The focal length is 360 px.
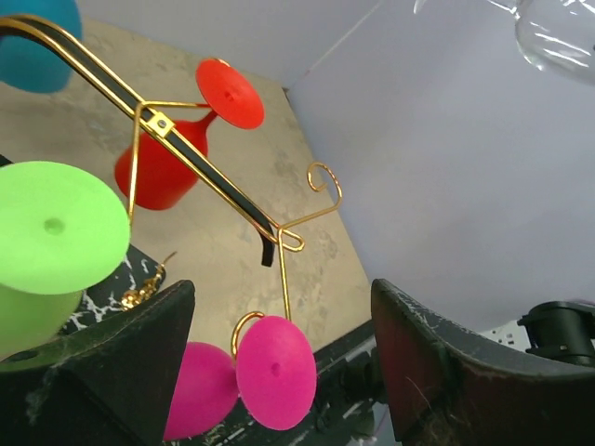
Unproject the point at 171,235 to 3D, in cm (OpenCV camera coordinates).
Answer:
(-20.7, 1.5, 57.1)

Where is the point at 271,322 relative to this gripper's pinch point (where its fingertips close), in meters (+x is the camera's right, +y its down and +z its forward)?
(-0.014, 0.045, 0.114)

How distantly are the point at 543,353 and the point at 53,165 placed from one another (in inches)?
22.07

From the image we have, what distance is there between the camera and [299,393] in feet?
0.855

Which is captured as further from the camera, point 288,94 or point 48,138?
point 288,94

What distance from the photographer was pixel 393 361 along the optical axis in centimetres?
11.3

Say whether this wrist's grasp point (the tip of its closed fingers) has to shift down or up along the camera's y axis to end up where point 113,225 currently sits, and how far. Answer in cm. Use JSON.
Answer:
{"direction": "up", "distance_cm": 2.5}

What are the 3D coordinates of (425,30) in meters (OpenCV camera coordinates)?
(0.291, -0.463, 0.845)

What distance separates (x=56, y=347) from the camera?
0.079 metres

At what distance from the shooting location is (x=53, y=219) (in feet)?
0.616

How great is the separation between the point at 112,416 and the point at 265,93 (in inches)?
38.60

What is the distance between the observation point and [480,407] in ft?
0.199

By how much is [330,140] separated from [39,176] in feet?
2.912

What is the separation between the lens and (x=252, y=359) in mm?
242

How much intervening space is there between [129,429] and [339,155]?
95.8 cm

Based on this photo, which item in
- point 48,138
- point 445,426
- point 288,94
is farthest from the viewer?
point 288,94

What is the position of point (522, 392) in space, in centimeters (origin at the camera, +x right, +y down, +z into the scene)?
(3.1, 2.3, 4.9)

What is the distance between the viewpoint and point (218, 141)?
0.750 meters

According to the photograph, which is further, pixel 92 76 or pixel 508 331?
pixel 508 331

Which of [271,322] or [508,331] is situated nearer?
[271,322]

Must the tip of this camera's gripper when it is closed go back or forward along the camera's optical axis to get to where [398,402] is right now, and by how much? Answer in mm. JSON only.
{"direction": "back", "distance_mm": 39}

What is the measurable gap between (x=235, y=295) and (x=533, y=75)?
2.340 feet

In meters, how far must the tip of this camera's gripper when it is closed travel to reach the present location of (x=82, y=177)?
0.140

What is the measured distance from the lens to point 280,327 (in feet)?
0.875

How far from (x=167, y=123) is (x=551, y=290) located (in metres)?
0.771

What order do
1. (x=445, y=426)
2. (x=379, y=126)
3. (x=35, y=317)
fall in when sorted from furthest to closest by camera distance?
1. (x=379, y=126)
2. (x=35, y=317)
3. (x=445, y=426)

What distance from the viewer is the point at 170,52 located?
76.4 cm
